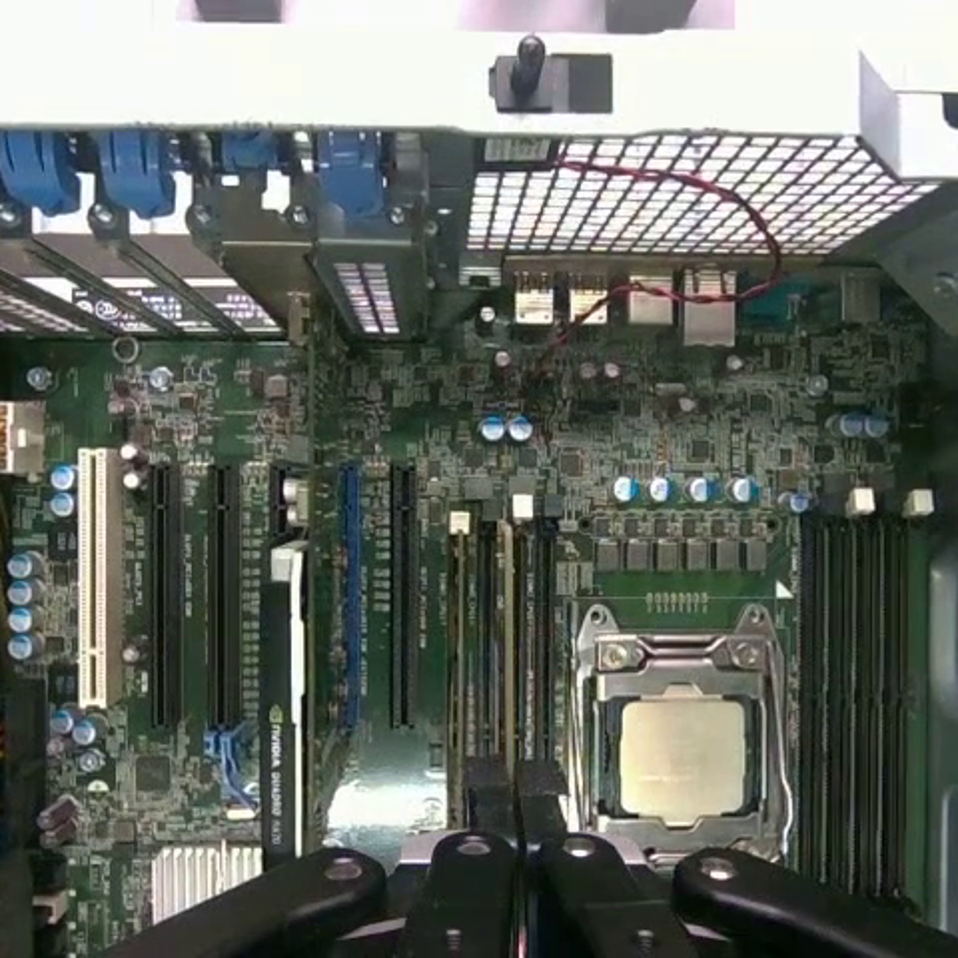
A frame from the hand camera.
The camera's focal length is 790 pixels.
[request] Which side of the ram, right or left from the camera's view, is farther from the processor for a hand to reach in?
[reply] Left.
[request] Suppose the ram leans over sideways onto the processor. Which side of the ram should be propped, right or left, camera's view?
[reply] Right.
